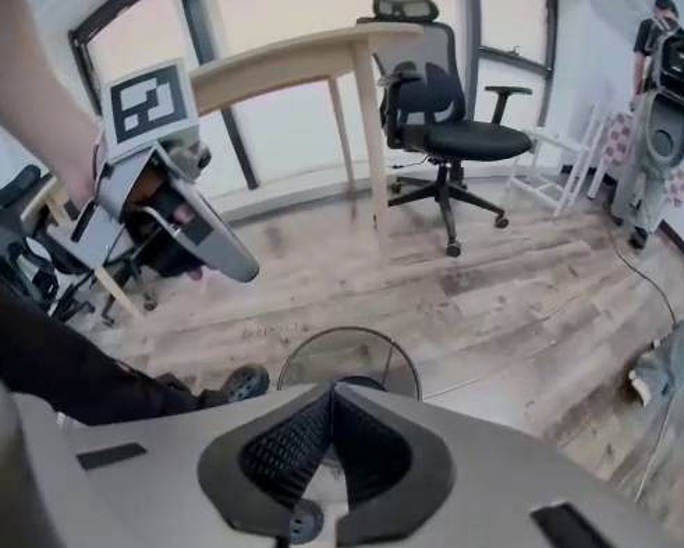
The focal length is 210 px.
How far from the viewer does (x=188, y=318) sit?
76.5cm

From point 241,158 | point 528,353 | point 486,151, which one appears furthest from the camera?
point 241,158

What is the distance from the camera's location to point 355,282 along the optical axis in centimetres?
79.7

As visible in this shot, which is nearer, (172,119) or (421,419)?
(421,419)

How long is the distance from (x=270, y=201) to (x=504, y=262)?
129.7 centimetres

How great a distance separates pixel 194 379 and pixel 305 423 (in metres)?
0.759

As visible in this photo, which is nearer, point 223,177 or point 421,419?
point 421,419

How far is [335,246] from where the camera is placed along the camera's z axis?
96.1cm

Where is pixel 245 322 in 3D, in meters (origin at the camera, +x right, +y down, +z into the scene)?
(-0.355, 0.178, 0.723)

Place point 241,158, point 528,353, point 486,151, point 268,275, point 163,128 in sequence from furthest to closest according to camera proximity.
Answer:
point 241,158, point 268,275, point 486,151, point 528,353, point 163,128

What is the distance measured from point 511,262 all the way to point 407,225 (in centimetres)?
50.6

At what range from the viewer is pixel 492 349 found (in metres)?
0.548

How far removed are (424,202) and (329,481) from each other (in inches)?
50.54

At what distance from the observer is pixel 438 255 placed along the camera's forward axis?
0.844m

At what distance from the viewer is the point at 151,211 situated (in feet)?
0.371

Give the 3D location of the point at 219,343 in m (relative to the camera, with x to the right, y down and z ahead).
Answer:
(-0.442, 0.248, 0.670)

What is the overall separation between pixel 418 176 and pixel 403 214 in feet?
1.357

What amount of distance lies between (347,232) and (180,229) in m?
0.929

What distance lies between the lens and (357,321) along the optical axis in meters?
0.681

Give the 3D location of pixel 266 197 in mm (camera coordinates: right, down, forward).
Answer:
(-475, -492, 1266)

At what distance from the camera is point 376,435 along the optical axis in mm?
70

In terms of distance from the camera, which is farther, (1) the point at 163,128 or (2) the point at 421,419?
(1) the point at 163,128

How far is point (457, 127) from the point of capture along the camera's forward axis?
66.0 cm
